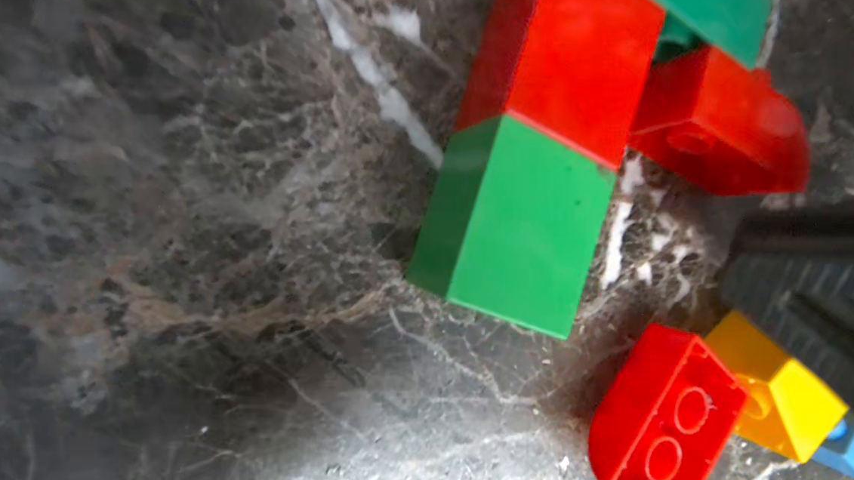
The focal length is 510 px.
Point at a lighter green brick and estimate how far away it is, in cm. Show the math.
Location: (522, 197)
Endpoints: (485, 313), (543, 134)
Span in pixels = √((543 - 485)² + (313 - 134)²) = 188 px
True span ≈ 3.8 cm
Distance from the camera = focal length · true span / span in pixels = 510 · 3.8 / 188 = 10.3 cm
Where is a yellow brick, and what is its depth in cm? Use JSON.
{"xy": [794, 410], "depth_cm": 15.2}
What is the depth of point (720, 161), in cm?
14.4
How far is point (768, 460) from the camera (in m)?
0.20
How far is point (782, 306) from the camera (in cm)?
12.5
